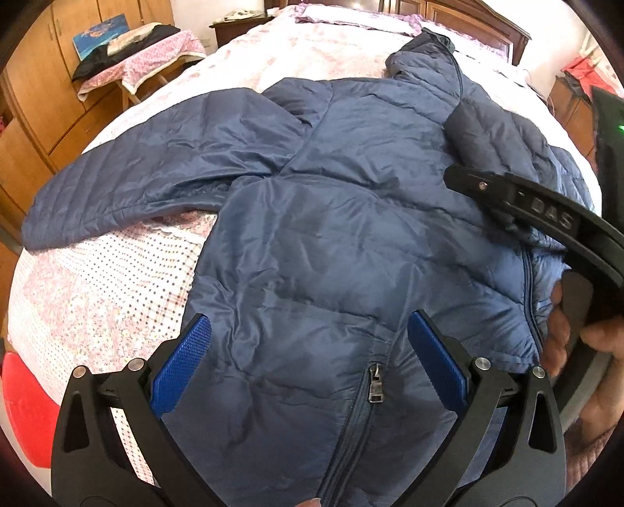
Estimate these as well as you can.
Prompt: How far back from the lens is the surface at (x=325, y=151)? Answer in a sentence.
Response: The distance from the camera to the surface at (x=325, y=151) comes out to 22 cm.

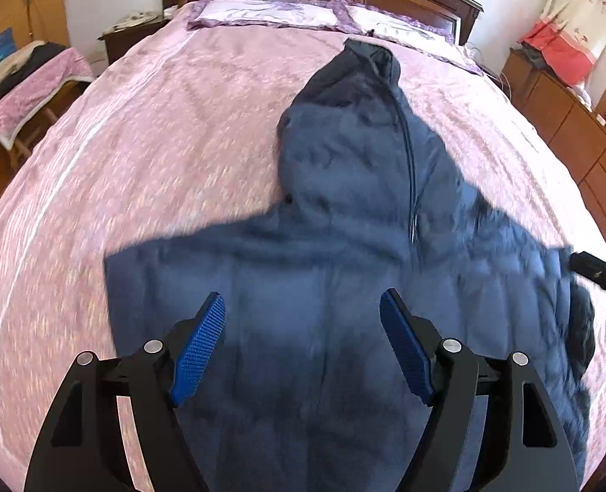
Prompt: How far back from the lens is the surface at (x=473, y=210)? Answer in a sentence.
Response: The distance from the camera to the surface at (x=473, y=210) comes out to 24 cm.

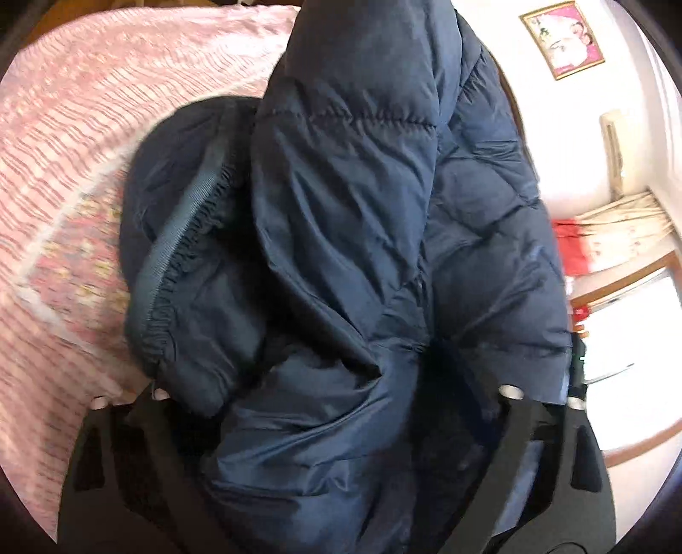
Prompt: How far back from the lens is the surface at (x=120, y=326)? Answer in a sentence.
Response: The distance from the camera to the surface at (x=120, y=326) comes out to 10 cm.

